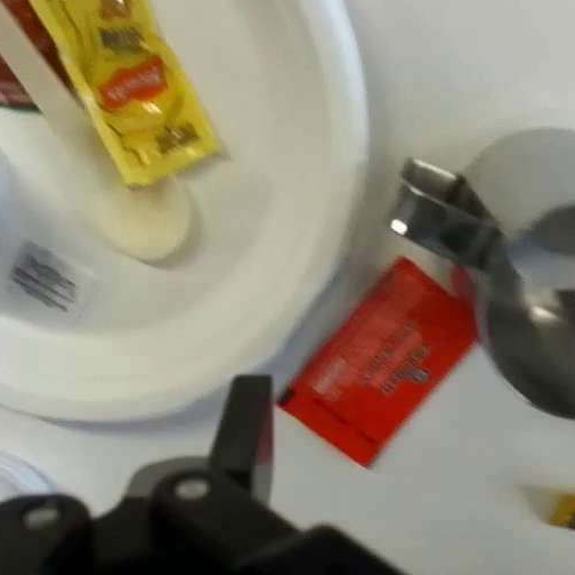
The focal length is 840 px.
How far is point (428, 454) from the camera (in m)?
0.36
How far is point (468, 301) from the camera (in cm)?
30.9
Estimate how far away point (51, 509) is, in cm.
10.8
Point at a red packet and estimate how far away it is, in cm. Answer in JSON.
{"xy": [399, 346], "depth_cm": 33.9}
